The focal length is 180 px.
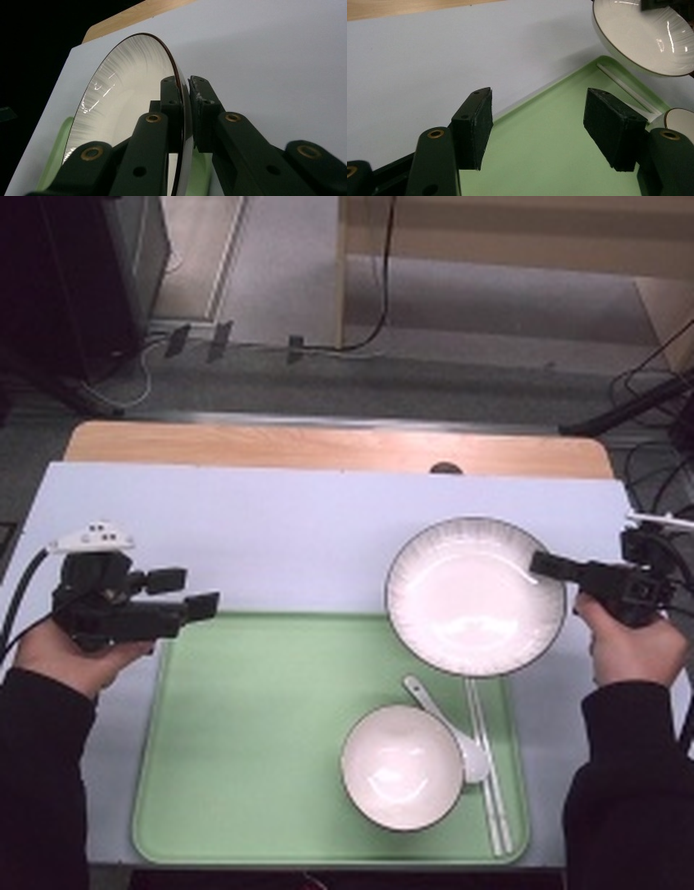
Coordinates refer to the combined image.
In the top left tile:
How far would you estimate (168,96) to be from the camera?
8.7 cm

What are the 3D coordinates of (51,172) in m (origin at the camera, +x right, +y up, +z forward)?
(-0.266, -0.164, 0.384)

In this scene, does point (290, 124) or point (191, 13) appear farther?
point (191, 13)

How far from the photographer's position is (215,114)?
0.266 feet

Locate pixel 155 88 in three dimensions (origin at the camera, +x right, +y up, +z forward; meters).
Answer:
(-0.015, 0.008, 0.159)

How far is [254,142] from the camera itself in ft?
0.20

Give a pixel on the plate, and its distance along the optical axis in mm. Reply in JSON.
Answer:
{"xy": [123, 110], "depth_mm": 185}

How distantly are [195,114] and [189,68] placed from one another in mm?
177

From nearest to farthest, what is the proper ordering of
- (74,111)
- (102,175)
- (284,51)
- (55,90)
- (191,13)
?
(102,175) → (284,51) → (191,13) → (74,111) → (55,90)

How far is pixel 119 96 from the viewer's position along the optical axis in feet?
0.63

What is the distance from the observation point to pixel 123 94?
7.36 inches

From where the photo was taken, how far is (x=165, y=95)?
0.289 feet

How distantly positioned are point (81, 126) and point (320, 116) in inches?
9.06

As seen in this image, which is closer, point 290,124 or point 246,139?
point 246,139

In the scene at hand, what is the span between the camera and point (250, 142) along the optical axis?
6.0cm

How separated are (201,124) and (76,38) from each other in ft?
2.68

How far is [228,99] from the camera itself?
202 mm
